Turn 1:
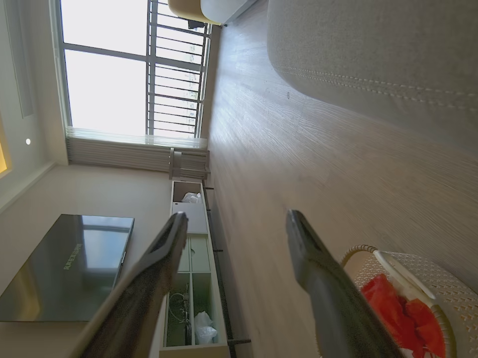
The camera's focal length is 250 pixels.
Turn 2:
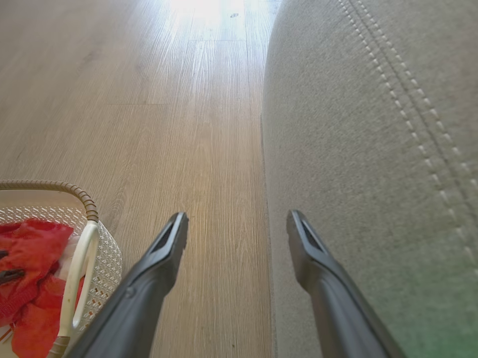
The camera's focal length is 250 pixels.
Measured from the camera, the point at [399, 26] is 0.1 m away.
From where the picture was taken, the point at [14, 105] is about 0.6 m away.
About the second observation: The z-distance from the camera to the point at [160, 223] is 0.4 m.
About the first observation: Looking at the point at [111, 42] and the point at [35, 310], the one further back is the point at [111, 42].
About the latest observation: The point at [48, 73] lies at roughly 0.7 m from the camera.
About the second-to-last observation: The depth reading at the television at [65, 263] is 1.8 m.
